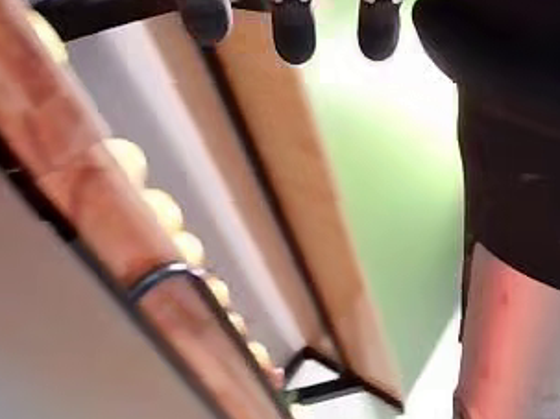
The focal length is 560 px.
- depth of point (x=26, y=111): 29.2cm
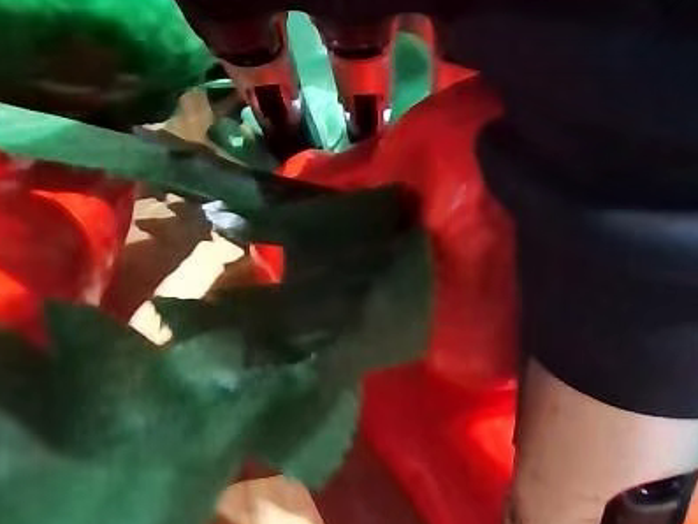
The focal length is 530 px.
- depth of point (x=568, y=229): 5.9cm
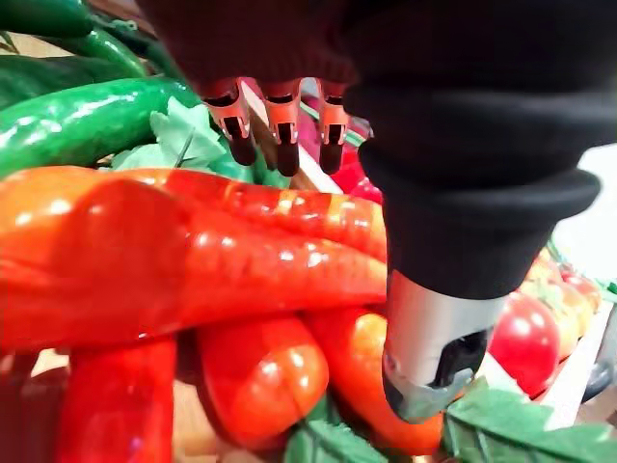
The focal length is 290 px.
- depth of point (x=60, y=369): 10.0cm
